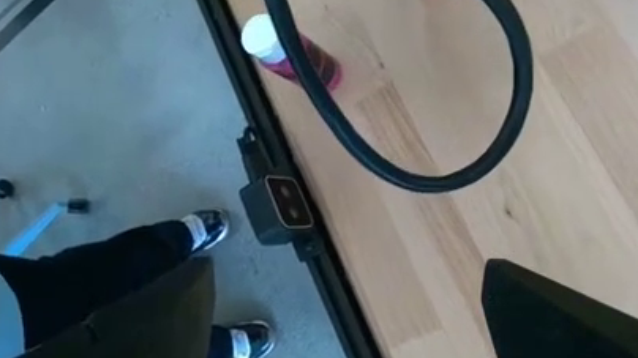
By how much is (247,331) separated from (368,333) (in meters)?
0.988

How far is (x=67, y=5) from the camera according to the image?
5.842 ft

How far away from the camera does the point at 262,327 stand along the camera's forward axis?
1.342 metres

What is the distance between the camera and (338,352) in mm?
1273

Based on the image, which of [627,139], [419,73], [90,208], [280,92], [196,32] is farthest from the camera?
[90,208]

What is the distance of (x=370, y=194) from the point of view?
0.395 m

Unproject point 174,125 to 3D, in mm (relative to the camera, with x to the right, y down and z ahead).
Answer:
(-437, -162, 1540)

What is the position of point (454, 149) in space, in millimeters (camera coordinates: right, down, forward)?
(97, -21, 371)

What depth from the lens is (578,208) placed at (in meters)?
0.335

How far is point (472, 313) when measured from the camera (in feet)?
1.169

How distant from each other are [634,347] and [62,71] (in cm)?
197.7

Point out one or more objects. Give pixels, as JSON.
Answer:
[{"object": "thick black cable", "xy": [521, 78]}]

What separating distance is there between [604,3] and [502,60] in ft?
0.227

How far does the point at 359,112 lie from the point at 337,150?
3.4 centimetres

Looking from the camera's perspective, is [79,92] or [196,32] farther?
[79,92]

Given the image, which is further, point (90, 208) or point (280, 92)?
point (90, 208)

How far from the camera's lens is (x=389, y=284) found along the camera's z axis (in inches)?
15.07

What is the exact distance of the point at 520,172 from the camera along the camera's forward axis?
1.153 ft
